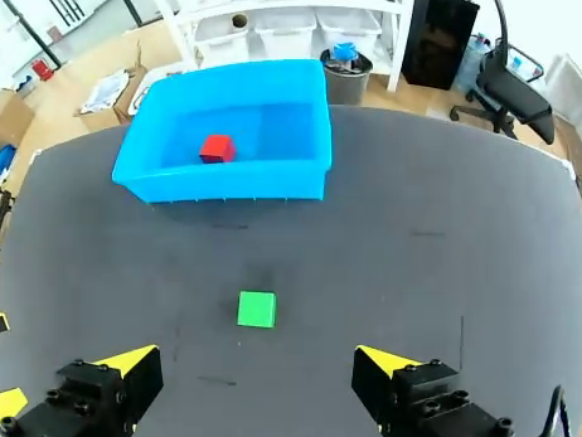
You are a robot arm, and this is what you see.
Any idea how wide the green cube seen at [256, 306] is? About 3.1 cm
How far away from the viewer does the green cube seen at [256, 306] sit? About 22.5 cm
Which is further into the scene, the blue plastic box seen at [267, 105] or the red cube seen at [217, 149]? The blue plastic box
